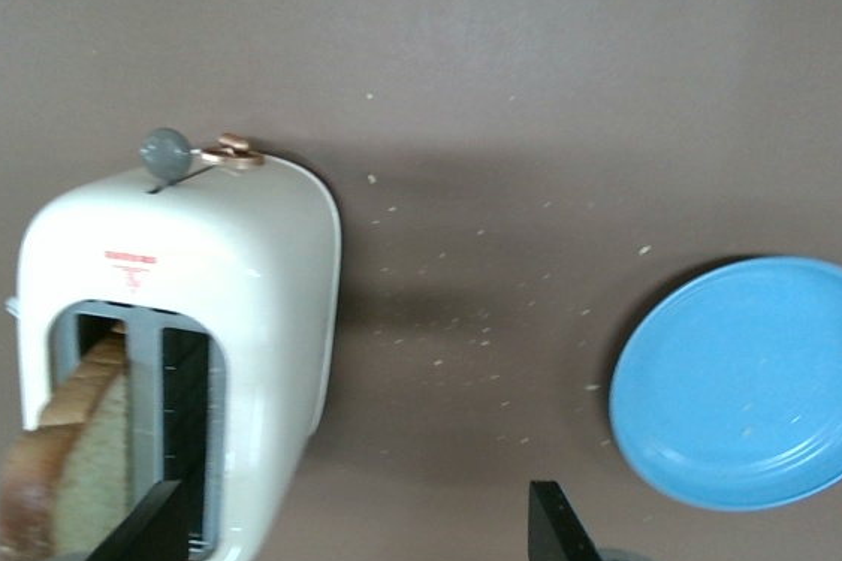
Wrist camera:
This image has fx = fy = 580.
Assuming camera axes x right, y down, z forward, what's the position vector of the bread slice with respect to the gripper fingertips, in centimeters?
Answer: (-12.4, 2.4, 6.9)
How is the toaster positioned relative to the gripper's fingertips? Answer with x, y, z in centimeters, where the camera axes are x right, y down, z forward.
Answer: (-7.2, -6.8, 9.2)
